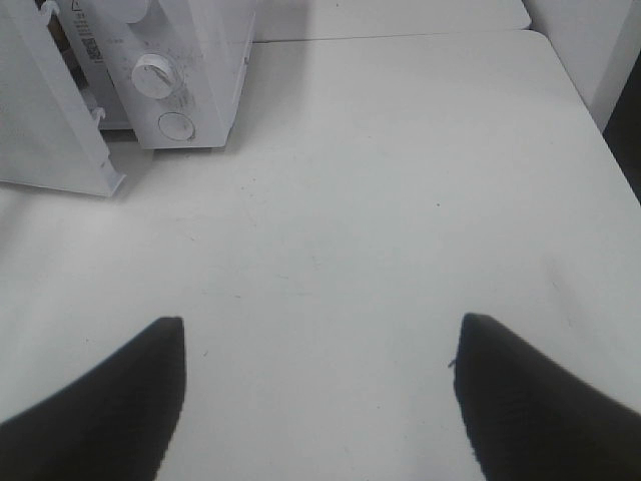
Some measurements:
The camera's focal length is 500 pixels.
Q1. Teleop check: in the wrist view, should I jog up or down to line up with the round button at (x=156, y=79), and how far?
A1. up 3.0 cm

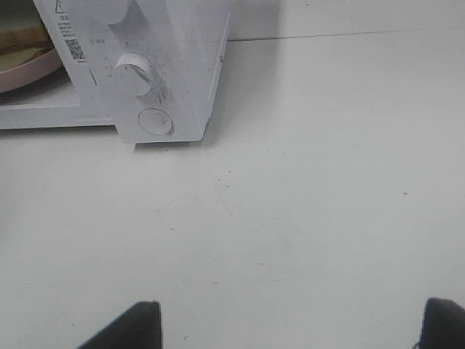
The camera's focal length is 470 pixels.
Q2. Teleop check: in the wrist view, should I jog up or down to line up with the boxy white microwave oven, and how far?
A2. up 4.2 cm

